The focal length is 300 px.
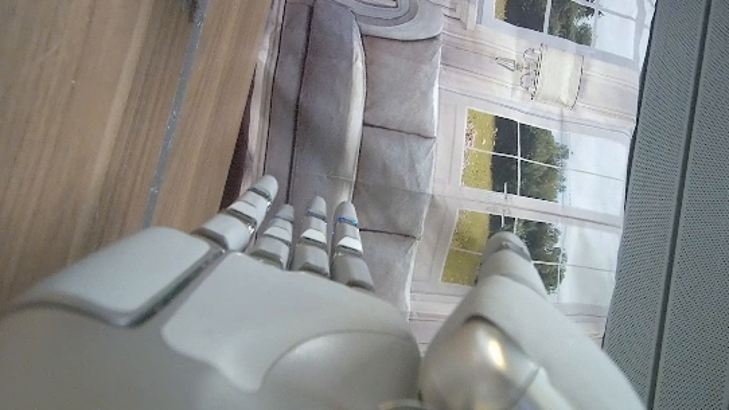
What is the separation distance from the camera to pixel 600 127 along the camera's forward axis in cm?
68.0

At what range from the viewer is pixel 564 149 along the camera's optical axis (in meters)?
0.654

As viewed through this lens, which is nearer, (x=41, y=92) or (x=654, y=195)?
(x=41, y=92)

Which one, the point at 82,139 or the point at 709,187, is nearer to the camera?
the point at 82,139

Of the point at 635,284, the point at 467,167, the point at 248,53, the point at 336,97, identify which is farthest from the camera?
the point at 635,284

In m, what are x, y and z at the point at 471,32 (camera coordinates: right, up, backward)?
(0.217, 0.325, -0.610)

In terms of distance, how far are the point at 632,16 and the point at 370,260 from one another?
78.4 cm

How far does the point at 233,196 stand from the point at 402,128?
330mm

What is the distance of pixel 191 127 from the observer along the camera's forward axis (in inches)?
11.84

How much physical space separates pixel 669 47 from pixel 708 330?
3.023 ft

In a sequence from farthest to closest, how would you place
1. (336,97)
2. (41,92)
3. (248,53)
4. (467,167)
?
(467,167)
(336,97)
(248,53)
(41,92)

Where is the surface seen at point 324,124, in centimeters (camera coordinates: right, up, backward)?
(-7.3, 13.6, -53.9)

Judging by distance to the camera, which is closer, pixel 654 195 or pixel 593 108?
pixel 593 108

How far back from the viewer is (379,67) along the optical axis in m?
0.558

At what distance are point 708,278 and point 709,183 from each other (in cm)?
30.5

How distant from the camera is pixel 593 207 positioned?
0.663m

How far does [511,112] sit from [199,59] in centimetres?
58.5

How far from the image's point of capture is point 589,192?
0.662 meters

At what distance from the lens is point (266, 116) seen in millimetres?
528

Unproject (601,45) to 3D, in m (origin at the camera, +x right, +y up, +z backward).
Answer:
(0.528, 0.330, -0.675)

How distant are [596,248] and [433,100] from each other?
0.472 metres

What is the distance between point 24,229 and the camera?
0.133m

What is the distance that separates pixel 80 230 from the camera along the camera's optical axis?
170 millimetres
